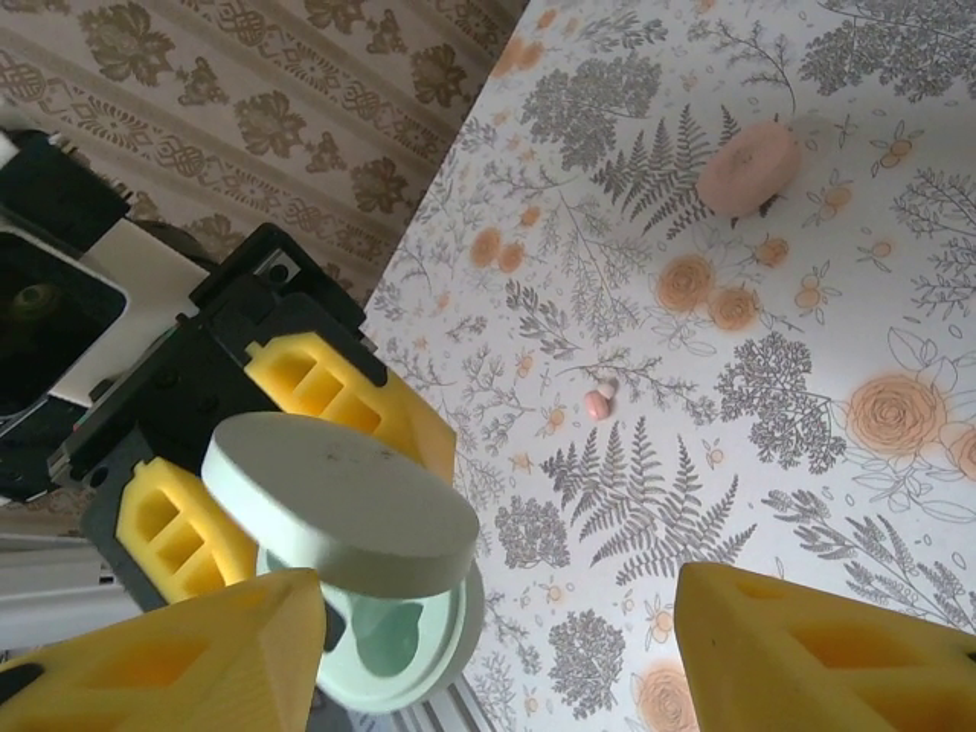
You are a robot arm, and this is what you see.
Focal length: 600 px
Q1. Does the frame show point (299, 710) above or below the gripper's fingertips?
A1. Point (299, 710) appears below the gripper's fingertips in the frame.

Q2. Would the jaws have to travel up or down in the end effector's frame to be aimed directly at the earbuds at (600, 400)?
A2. In the gripper frame, the vertical direction toward the earbuds at (600, 400) is down.

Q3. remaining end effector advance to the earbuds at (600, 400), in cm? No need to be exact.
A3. I'd say 29 centimeters.

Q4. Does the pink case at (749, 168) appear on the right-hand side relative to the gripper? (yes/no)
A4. Yes

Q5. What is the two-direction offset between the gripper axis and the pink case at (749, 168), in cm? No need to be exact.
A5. Go 15 centimeters to the right and 3 centimeters up.

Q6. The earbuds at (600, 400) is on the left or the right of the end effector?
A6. Right, as far as I can tell.

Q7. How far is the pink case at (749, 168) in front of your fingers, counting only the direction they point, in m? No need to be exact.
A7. The pink case at (749, 168) is 0.30 meters ahead.

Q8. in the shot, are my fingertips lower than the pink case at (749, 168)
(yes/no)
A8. Yes.

